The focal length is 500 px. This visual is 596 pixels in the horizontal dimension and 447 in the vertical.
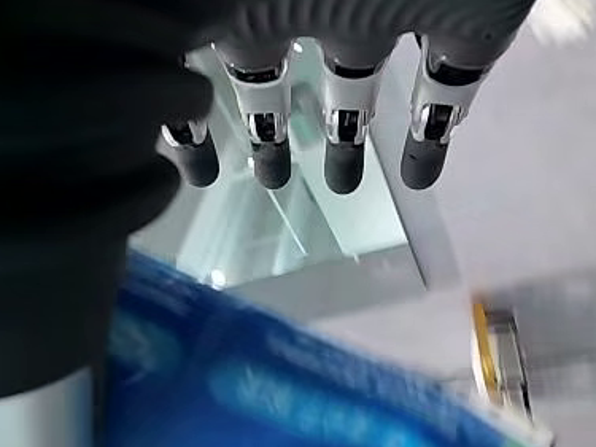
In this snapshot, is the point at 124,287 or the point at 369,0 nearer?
the point at 369,0

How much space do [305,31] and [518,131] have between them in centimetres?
53.8

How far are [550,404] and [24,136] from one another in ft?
3.328

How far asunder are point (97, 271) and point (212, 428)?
4.9 centimetres

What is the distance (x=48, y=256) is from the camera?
6.2 cm

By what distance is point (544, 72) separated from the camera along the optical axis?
20.58 inches

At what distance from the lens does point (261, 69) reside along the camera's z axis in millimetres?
135

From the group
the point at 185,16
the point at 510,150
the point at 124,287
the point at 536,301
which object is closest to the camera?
the point at 185,16

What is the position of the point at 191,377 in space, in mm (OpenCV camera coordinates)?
(-22, 32, 102)

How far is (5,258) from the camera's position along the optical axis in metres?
0.059

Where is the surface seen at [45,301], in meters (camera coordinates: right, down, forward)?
(-0.033, 0.010, 0.065)

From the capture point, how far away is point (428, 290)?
755 millimetres

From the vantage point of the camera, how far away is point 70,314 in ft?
0.223

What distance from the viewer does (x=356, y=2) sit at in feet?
0.266

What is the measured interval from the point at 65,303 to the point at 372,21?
0.063 m

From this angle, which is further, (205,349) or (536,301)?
(536,301)

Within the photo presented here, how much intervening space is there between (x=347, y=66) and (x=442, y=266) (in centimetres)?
61.2

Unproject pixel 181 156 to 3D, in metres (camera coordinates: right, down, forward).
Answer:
(-0.040, -0.022, 0.179)

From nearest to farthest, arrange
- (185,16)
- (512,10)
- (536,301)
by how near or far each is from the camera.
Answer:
(185,16)
(512,10)
(536,301)

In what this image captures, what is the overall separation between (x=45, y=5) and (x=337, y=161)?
0.496 ft

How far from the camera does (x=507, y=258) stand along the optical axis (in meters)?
0.689

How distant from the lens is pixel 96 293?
0.070 metres

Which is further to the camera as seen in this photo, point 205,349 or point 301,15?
point 205,349
